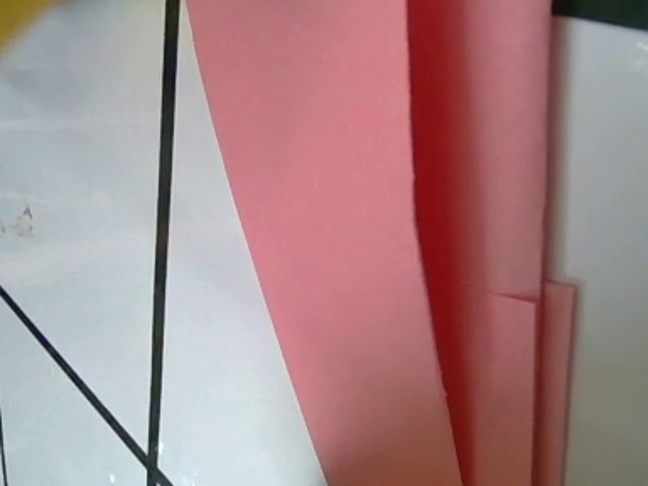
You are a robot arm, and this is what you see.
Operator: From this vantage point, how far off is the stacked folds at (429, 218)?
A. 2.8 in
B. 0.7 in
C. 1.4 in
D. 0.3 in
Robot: A.
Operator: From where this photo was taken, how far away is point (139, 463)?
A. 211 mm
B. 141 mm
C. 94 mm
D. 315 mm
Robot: B.
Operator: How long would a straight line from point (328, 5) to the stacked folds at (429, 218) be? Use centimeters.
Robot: 2.6 cm
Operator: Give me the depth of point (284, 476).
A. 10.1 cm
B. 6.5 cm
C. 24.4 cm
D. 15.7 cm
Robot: A.
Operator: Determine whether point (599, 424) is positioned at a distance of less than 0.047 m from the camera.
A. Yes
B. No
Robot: B.
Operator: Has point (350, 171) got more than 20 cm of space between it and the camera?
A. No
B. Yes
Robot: A.
